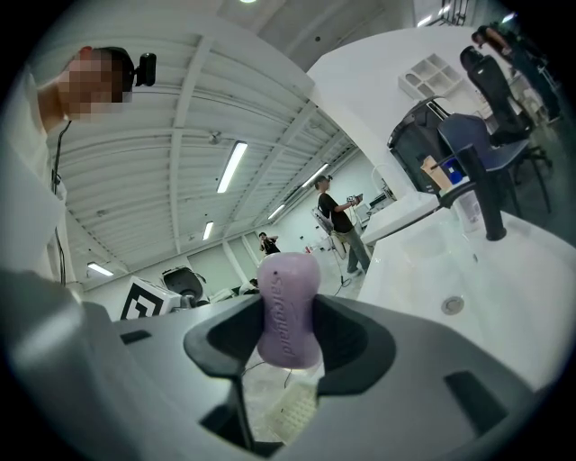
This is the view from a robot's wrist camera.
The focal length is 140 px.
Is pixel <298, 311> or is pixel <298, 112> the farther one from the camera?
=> Pixel <298, 112>.
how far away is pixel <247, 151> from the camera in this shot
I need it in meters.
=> Roughly 2.32 meters.
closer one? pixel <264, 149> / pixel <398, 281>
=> Pixel <398, 281>.
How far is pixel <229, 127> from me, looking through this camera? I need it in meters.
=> Roughly 1.65 meters.
